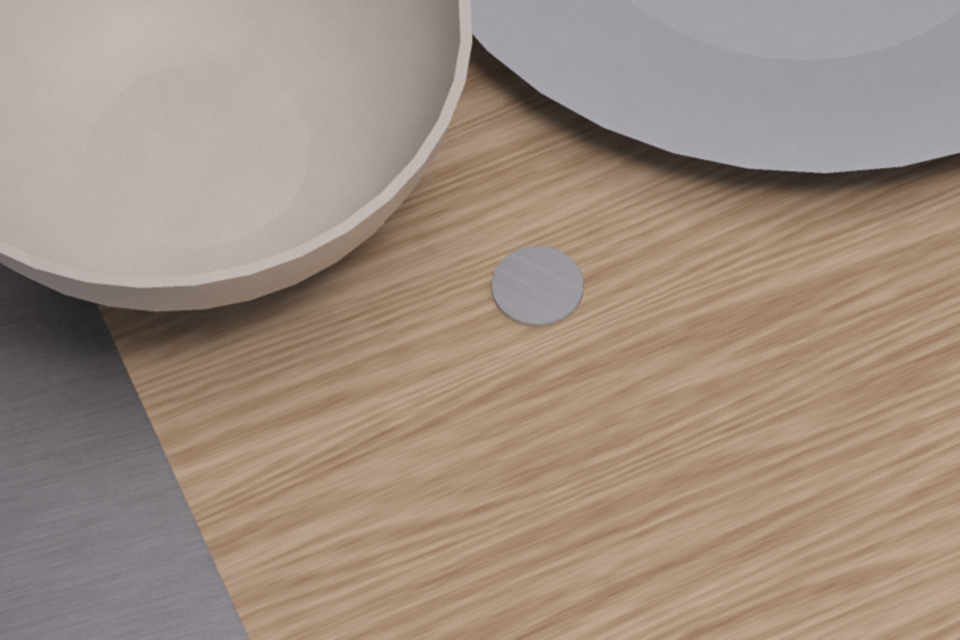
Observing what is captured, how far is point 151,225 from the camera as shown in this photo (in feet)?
2.41

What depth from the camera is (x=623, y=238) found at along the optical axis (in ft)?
2.41

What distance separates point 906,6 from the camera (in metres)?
0.77

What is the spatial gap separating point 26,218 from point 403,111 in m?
0.11

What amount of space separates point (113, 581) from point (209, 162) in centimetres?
12.8

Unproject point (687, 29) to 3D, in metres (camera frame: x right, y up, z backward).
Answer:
(0.059, 0.083, -0.764)

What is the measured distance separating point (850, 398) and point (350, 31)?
17.5cm

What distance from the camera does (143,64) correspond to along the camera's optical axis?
29.96 inches

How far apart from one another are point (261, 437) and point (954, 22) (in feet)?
0.76

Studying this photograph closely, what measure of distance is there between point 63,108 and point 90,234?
4.3 cm

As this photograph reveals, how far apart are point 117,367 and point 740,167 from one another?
0.18 meters

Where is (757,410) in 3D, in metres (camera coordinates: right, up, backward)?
(0.073, -0.024, -0.705)

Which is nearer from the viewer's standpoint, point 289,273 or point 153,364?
point 289,273

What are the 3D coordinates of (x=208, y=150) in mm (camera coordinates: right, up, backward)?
(-76, 47, -746)

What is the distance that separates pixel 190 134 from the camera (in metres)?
0.75

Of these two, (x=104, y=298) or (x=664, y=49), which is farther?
(x=664, y=49)

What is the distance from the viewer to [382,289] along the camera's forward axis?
2.383ft

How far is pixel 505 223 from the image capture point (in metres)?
0.74

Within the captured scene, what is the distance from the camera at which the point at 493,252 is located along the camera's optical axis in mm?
732

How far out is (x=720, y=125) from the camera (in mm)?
732

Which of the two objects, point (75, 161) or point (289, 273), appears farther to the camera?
point (75, 161)
